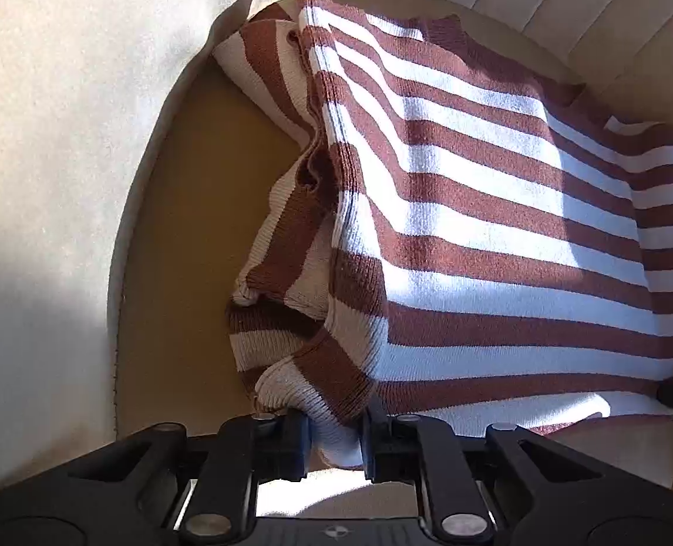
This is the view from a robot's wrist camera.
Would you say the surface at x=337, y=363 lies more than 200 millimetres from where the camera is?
No
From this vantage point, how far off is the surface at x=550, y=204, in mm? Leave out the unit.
225
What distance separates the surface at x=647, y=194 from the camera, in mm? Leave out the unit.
259
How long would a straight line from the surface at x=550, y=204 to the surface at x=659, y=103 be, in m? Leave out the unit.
0.197
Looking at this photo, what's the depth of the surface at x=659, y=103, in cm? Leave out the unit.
27.9
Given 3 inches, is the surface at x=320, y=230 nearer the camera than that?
No
